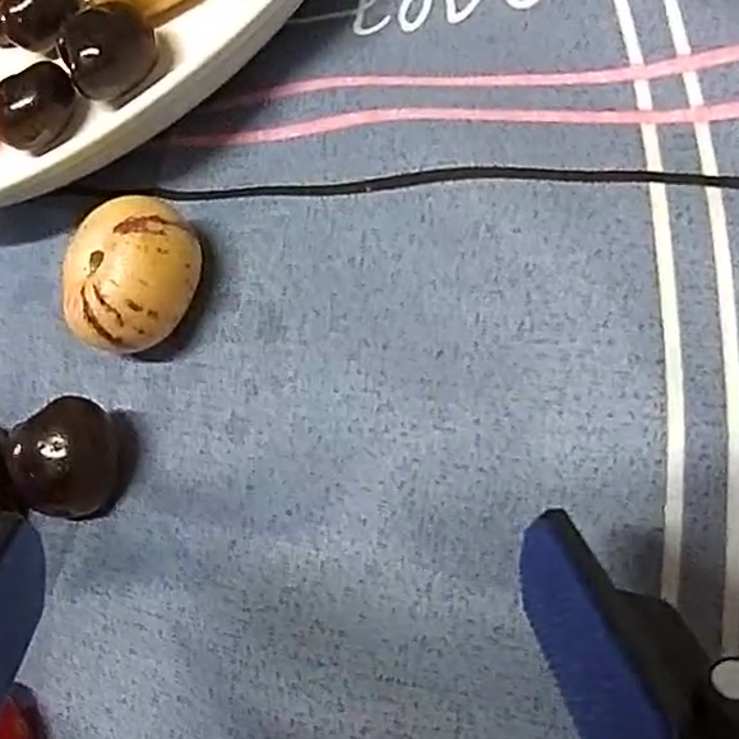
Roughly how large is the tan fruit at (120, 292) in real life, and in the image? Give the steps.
Real size ≈ 4.1 cm
Edges: (94, 346), (165, 203)
Apparent size = √((165 − 94)² + (346 − 203)²) = 160 px
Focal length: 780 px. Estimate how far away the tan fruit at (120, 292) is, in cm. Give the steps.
Depth = focal length × real size ÷ apparent size = 780 × 4.1 ÷ 160 = 20.0 cm
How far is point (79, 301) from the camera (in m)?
0.195
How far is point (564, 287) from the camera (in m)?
0.166
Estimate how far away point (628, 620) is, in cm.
8.4
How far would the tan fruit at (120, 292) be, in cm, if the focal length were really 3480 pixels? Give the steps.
Depth = focal length × real size ÷ apparent size = 3480 × 4.1 ÷ 160 = 89.2 cm
